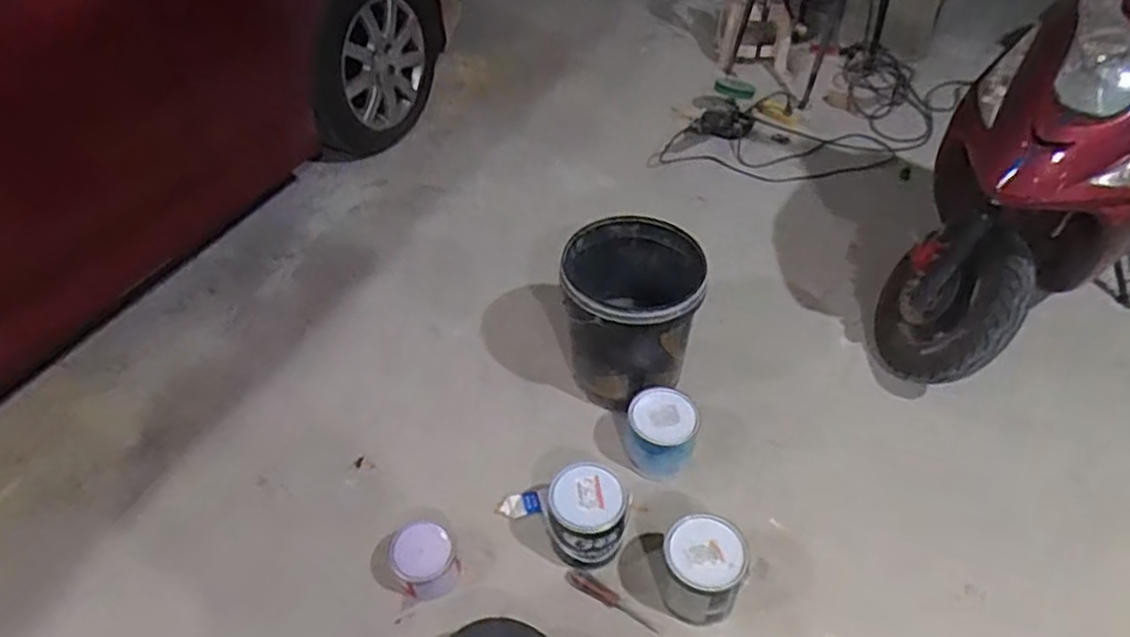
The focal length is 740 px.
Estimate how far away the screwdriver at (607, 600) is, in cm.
147.5
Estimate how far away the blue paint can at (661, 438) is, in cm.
166.0
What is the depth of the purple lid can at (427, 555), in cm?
146.3
